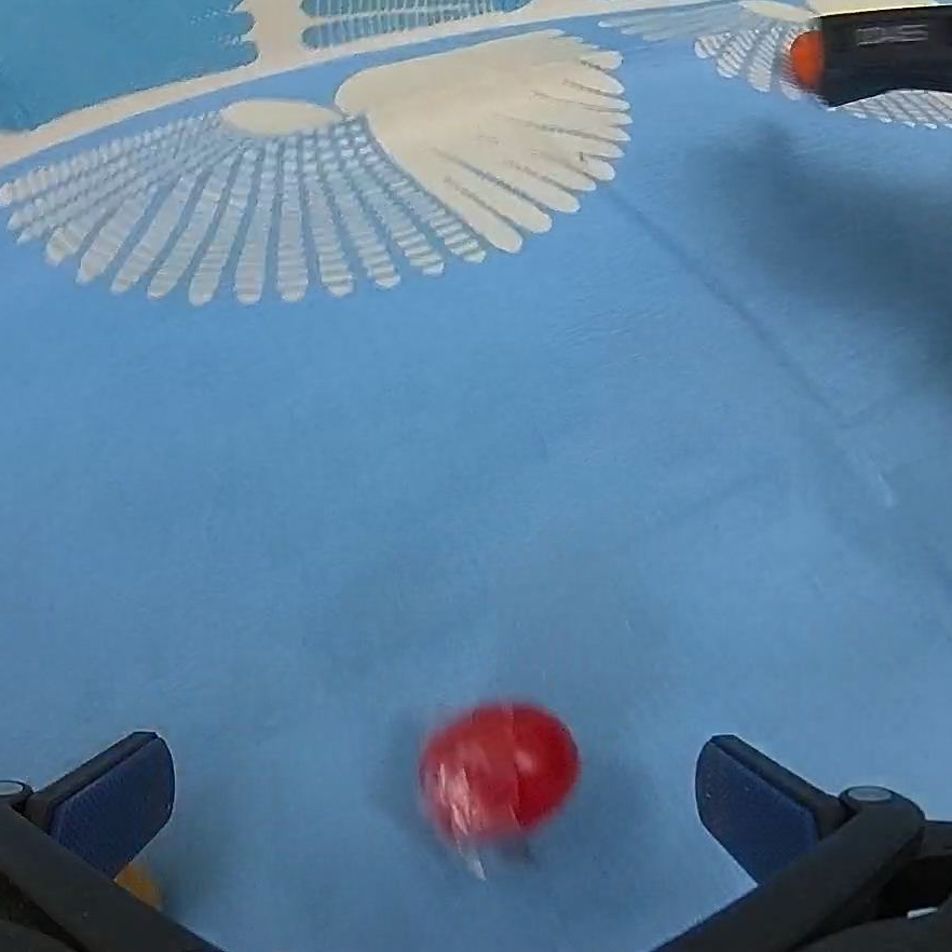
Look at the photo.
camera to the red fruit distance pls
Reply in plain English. The camera is 154 mm from the red fruit.
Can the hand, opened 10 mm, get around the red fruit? no
